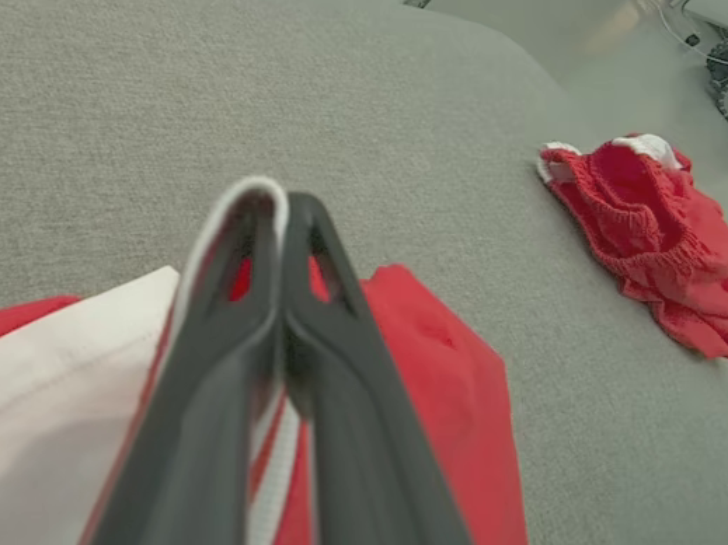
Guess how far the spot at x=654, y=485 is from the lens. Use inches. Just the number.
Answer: 15.5
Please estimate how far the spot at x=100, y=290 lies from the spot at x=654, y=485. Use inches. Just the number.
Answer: 12.2
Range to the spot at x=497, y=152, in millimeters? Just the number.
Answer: 465
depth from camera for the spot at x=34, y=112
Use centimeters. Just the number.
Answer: 22.7
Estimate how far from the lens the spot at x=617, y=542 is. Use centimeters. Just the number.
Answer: 34.8
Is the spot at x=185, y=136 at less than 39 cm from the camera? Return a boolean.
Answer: True
